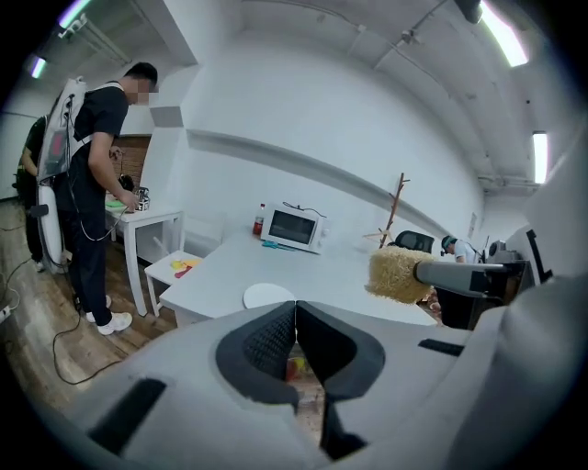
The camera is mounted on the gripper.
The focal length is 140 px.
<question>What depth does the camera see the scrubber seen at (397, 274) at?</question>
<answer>Around 138 mm.</answer>
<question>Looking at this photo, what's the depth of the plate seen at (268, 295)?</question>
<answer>The plate seen at (268, 295) sits about 378 mm away.</answer>
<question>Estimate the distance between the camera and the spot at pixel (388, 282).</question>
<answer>I'd estimate 145 mm.</answer>
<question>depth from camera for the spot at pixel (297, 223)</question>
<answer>Estimated at 859 mm.</answer>
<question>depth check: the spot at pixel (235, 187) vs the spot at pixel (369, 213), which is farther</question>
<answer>The spot at pixel (369, 213) sits farther back.</answer>
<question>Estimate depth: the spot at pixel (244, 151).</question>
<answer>About 1139 mm from the camera.</answer>
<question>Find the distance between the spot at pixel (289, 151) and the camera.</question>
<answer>Estimated at 1094 mm.</answer>
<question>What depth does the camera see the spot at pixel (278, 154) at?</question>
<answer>I'd estimate 1181 mm.</answer>
